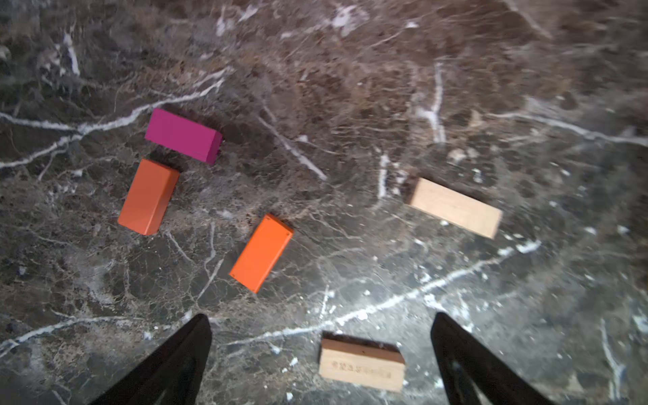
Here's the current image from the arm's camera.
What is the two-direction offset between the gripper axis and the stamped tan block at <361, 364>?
Right: 3.8 cm; down: 12.5 cm
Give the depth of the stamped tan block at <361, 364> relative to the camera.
Approx. 19.9 cm
